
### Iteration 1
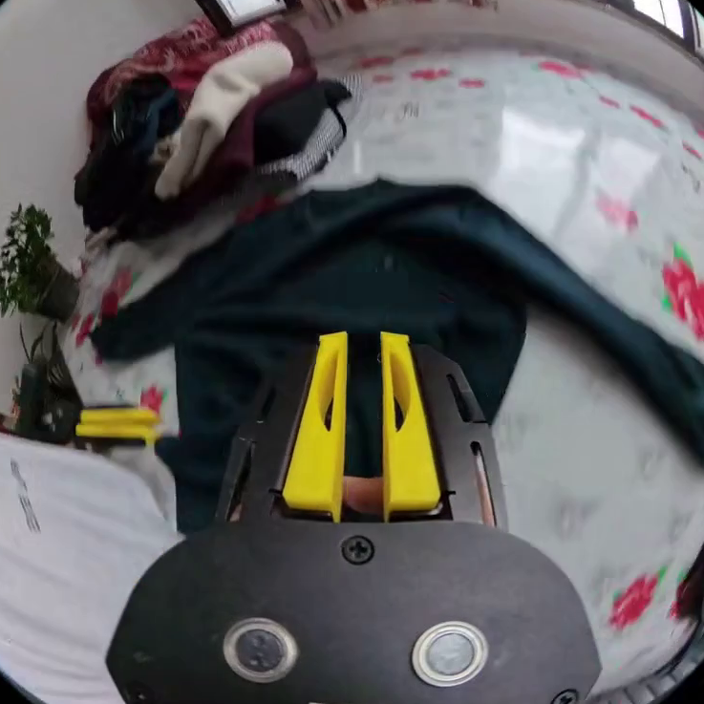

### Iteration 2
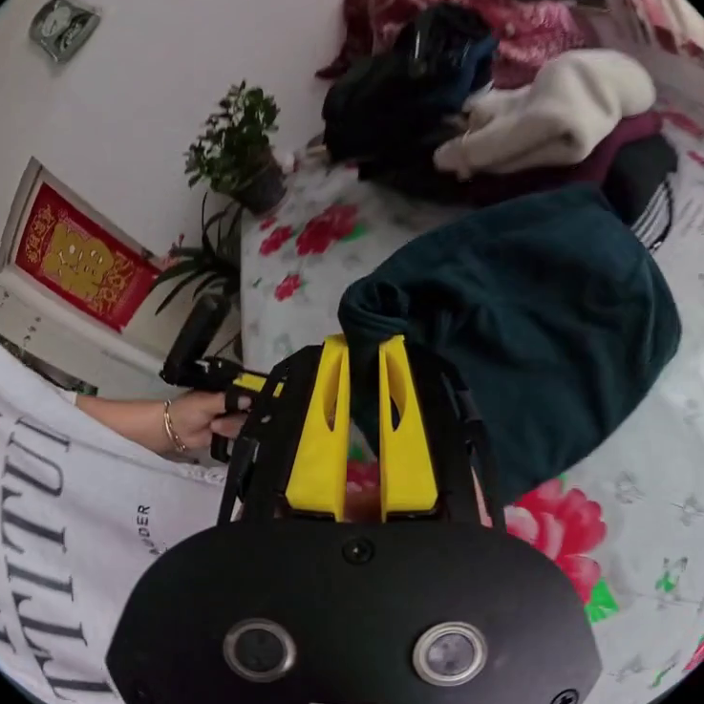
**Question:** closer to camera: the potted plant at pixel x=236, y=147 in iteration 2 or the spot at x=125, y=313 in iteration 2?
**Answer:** The potted plant at pixel x=236, y=147 in iteration 2, it seems.

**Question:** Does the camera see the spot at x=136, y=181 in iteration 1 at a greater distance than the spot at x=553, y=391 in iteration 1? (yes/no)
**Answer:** Yes.

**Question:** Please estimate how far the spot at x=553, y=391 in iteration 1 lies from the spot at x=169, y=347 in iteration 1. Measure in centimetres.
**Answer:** Approximately 51.8 centimetres.

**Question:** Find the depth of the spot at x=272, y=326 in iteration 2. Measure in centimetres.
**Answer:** 52.0 centimetres or so.

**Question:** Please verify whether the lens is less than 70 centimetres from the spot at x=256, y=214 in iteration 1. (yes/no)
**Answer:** Yes.

